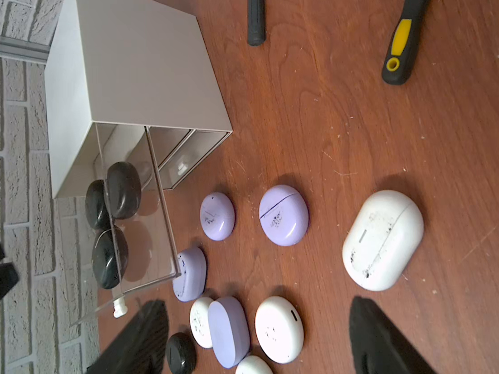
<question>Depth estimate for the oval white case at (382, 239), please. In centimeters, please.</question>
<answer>Roughly 19.2 cm</answer>
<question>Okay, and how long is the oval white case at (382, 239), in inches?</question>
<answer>Roughly 2.5 in</answer>
